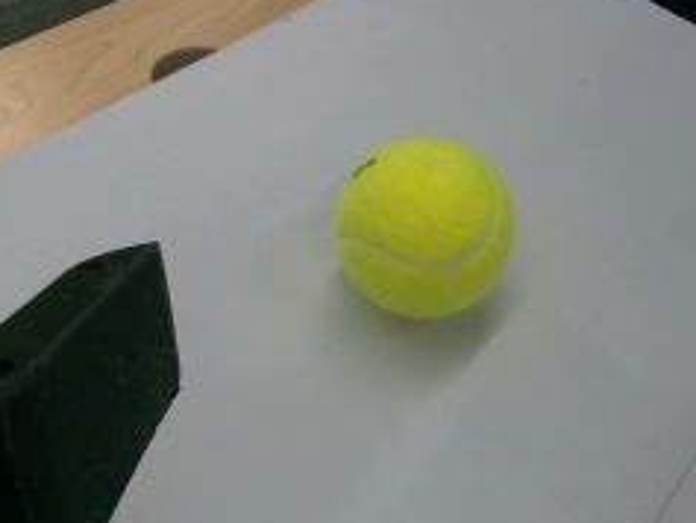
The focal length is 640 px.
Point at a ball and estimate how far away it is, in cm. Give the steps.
Pixel: (427, 227)
Endpoints: (424, 139), (424, 318)
Span in the image = 318 - 139 = 179 px
Actual span ~ 6.2 cm
Depth = focal length * actual span / span in the image = 640 * 6.2 / 179 = 22.2 cm
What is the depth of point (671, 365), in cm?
25.9
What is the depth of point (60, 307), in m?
0.077
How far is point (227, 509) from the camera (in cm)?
20.5
